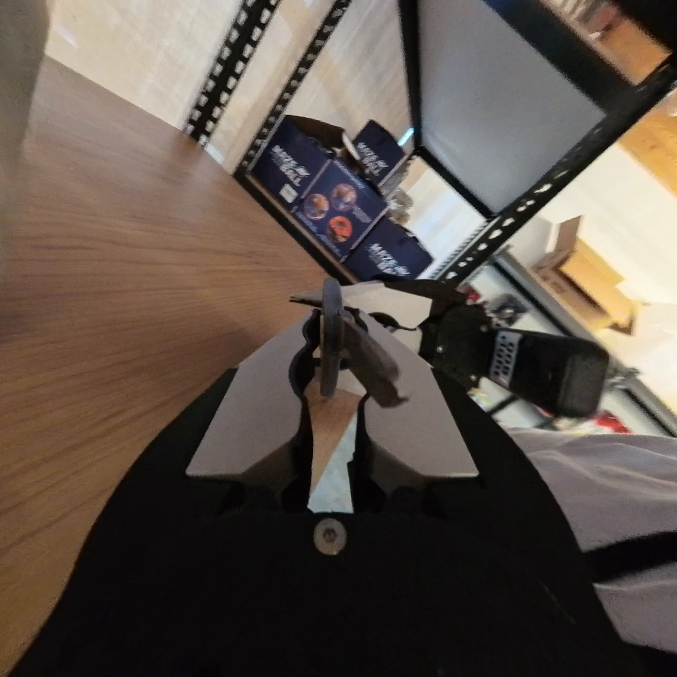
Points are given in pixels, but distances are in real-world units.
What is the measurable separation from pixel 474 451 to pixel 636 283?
10.845 ft

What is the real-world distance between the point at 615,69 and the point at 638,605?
30.03 inches

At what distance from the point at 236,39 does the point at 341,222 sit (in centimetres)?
37.9

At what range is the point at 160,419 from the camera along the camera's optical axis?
5.83 inches

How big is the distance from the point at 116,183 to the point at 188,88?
41.1 cm

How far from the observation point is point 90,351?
148 millimetres

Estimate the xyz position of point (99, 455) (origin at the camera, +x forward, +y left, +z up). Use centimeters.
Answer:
(12.0, 10.1, -5.0)

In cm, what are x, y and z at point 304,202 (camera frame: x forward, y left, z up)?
(74.3, 8.9, 35.5)

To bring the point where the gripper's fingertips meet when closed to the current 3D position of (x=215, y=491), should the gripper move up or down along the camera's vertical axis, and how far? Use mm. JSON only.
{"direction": "down", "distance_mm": 47}

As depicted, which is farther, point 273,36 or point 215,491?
point 273,36

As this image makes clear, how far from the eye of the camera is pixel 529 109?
2.296 feet

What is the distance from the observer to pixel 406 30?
80.0cm

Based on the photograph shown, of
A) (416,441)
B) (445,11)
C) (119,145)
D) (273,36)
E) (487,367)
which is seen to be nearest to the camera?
(416,441)

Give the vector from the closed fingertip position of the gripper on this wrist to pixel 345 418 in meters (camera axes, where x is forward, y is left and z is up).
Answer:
(0.109, -0.007, -0.088)

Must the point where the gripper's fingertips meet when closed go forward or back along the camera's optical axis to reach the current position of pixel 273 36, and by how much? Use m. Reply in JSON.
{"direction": "forward", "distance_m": 0.409}

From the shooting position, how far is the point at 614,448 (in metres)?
0.241

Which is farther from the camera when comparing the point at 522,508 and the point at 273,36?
the point at 273,36

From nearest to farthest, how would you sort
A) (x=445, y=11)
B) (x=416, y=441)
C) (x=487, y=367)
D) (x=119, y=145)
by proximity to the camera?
(x=416, y=441), (x=487, y=367), (x=119, y=145), (x=445, y=11)

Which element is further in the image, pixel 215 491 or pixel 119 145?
pixel 119 145

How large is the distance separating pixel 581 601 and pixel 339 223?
30.04 inches

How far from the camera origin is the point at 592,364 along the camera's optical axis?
14.8 centimetres

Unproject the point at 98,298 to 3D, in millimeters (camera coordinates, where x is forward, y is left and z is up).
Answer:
(174, 147, 25)

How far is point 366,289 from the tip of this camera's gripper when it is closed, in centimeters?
5.0

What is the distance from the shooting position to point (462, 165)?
1.354 meters

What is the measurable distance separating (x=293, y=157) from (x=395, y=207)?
102.0 cm

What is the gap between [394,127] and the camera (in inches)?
48.31

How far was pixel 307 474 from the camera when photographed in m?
0.184
